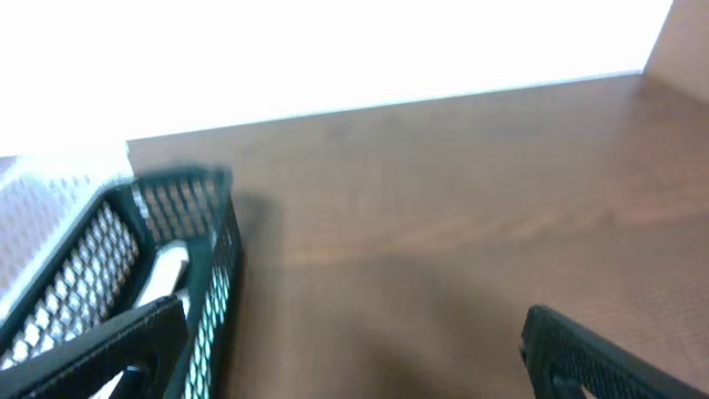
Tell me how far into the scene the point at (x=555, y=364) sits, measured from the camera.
roughly 8.1 centimetres
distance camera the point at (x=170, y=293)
roughly 32.1 centimetres
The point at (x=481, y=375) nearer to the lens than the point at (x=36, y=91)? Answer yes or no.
yes
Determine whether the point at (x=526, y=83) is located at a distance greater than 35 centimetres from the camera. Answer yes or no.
yes
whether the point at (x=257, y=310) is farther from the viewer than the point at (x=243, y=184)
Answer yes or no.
no
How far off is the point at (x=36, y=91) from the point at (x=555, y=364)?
roughly 75.1 centimetres
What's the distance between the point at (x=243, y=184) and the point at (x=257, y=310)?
roughly 20.4 centimetres
